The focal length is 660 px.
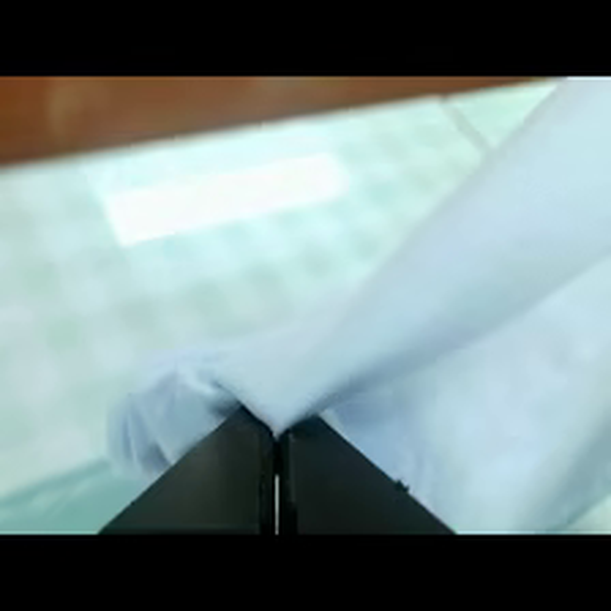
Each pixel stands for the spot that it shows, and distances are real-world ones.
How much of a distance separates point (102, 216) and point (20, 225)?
3.51 inches

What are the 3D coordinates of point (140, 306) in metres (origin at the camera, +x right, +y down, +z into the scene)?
(-0.154, -0.010, 0.700)

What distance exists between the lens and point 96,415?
615 millimetres

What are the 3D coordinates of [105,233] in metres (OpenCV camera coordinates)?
(-0.205, -0.094, 0.746)

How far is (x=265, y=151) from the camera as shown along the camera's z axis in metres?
0.894

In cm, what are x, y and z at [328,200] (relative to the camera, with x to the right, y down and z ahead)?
(5.8, -15.4, 87.2)

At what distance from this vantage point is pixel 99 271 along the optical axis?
71.3 cm

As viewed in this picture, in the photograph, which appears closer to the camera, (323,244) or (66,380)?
(66,380)

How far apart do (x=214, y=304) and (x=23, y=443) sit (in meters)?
0.248

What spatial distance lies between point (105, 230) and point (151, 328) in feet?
0.465

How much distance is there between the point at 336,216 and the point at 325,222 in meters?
0.021

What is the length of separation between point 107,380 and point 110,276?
5.09 inches

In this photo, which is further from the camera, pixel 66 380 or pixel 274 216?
pixel 274 216

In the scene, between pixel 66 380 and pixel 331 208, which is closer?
pixel 66 380

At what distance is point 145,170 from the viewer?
817 millimetres

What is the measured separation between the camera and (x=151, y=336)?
68.3 cm

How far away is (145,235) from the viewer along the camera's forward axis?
2.491 ft

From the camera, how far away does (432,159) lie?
3.226 ft

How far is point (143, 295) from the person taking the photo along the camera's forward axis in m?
0.710

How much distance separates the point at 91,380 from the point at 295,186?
0.389 m

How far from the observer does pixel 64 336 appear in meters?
0.655
